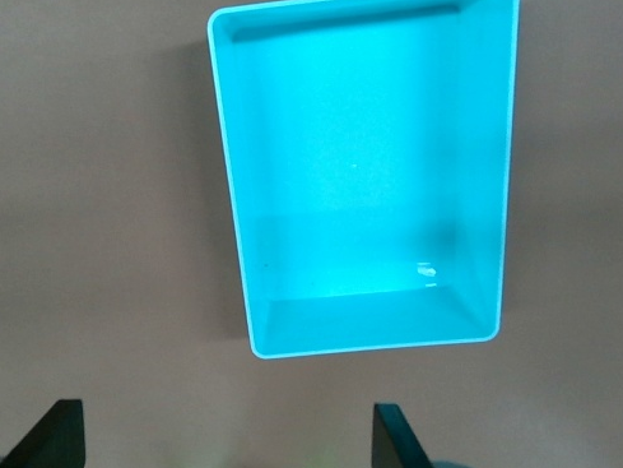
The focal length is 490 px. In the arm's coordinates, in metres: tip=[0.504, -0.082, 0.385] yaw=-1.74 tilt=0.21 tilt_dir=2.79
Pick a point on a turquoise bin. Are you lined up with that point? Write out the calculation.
Turquoise bin: pixel (366, 102)
Where the gripper would land: (264, 173)
Gap right in the picture ≈ 0.103 m
Gap up in the picture ≈ 0.073 m
Picture right, in the arm's axes = (cos(yaw), sin(yaw)) = (cos(-1.74), sin(-1.74)) = (-0.168, -0.986)
Picture up, in the arm's axes = (-sin(yaw), cos(yaw)) = (0.986, -0.168)
Move = gap right × picture right + gap up × picture up = 0.103 × (-0.168, -0.986) + 0.073 × (0.986, -0.168) = (0.055, -0.114) m
Goal = tip + move = (0.504, -0.082) + (0.055, -0.114) = (0.559, -0.196) m
Distance to move = √(0.055² + (-0.114)²) = 0.127 m
Lined up (within 0.02 m)? 0.127 ≥ 0.02, so no
